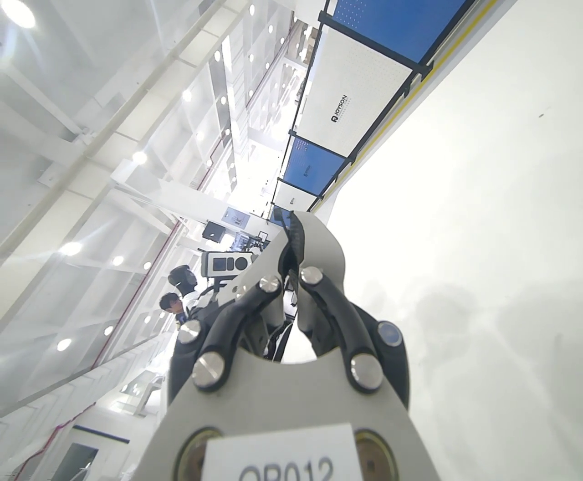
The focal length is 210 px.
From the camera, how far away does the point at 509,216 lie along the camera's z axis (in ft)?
0.54

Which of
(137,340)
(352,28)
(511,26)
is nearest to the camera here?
(511,26)

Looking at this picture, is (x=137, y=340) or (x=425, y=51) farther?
(x=137, y=340)

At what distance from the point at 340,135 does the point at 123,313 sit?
5.71 m

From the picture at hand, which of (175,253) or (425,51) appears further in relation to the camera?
(175,253)

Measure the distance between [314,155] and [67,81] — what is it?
3.28 metres

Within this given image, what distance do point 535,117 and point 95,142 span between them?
14.622 feet

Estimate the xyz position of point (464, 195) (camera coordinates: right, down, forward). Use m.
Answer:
(0.167, -0.032, 0.214)

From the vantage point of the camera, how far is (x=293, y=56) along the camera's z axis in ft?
17.79

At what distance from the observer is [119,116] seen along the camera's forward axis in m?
3.11

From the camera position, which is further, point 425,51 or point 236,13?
point 236,13

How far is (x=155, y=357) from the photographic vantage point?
505.2 cm

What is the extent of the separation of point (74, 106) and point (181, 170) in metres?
1.88

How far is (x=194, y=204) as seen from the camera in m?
4.03

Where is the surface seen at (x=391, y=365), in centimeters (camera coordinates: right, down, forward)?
(2.7, 4.4, 6.4)

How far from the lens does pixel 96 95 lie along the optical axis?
9.439 ft

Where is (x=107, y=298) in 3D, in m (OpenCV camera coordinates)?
(-3.966, 1.457, 4.053)

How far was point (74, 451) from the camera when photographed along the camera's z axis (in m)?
3.45

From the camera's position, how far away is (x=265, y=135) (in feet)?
18.36

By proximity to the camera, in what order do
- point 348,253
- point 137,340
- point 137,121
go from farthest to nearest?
point 137,340, point 137,121, point 348,253

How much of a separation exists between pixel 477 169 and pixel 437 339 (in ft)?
0.57

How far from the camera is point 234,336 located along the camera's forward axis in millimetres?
70

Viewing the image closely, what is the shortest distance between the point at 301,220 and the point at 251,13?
621.6cm
